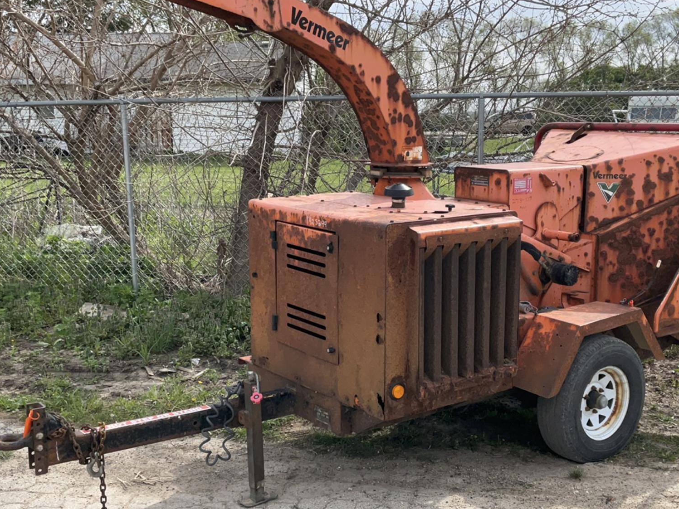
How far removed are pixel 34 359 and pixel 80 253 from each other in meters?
1.91

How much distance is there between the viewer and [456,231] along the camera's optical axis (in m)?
4.13

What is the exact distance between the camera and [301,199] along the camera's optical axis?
15.9ft

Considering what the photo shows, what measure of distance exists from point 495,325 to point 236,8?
2073 mm

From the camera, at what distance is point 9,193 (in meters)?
9.12

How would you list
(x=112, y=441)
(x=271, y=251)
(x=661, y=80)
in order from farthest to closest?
(x=661, y=80), (x=271, y=251), (x=112, y=441)

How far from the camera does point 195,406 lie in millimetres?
5740

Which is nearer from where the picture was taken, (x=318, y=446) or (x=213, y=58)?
(x=318, y=446)

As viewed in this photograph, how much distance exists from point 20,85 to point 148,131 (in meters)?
2.10

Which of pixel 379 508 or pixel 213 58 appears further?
pixel 213 58

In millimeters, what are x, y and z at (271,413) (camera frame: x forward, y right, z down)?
(4545, -360, 847)

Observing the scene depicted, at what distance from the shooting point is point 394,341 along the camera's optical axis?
160 inches

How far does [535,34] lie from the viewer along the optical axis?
7.68 meters

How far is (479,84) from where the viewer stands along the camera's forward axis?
790 centimetres

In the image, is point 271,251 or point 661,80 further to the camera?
point 661,80

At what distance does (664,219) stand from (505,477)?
1.98 meters

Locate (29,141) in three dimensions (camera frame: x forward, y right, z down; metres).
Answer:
(8.91, -3.17, -1.15)

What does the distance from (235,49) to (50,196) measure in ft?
8.30

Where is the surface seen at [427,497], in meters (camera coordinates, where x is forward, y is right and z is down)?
(4.43, 0.46, 1.28)

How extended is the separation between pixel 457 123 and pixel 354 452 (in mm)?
3835

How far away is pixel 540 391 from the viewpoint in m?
4.54

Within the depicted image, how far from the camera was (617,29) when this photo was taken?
7630mm

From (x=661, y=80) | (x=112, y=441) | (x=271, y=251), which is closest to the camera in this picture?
(x=112, y=441)
